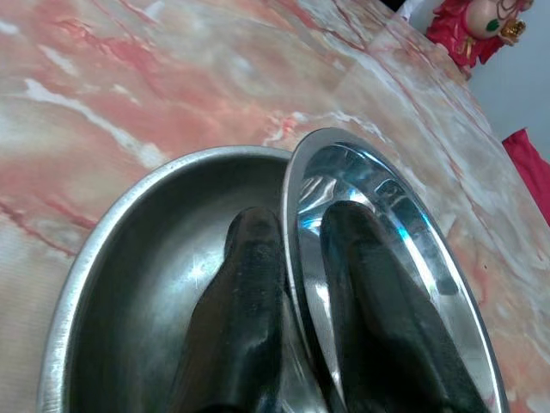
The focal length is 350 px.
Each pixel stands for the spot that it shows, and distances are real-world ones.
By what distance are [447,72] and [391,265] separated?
27.84 inches

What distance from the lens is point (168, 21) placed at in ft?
0.830

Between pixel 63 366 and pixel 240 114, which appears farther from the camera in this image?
pixel 240 114

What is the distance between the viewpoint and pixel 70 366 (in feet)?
0.280

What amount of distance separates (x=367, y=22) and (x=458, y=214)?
37.7 centimetres

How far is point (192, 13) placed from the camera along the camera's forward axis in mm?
278

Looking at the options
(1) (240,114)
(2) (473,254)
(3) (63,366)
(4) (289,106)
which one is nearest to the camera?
(3) (63,366)

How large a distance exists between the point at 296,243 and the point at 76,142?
0.123 meters

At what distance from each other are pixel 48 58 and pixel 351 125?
0.227 m

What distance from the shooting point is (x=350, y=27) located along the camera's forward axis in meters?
0.488

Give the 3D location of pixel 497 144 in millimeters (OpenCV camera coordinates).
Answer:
(352, -100, 551)

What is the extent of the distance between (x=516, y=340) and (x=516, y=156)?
0.820 m

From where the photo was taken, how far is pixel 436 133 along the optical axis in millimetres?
420

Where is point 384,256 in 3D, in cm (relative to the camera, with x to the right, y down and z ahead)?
(2.2, 1.0, 7.2)

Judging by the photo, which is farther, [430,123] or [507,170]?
[507,170]

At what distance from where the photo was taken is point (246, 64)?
0.274 m

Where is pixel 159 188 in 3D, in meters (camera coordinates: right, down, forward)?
(-0.044, -0.007, 0.130)

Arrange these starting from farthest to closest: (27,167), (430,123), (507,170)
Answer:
(507,170), (430,123), (27,167)

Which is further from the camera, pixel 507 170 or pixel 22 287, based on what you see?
pixel 507 170

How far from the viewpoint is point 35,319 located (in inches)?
4.41

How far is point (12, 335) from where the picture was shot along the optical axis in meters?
0.107

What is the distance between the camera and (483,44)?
1.284 meters

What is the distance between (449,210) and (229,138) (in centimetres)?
22.0
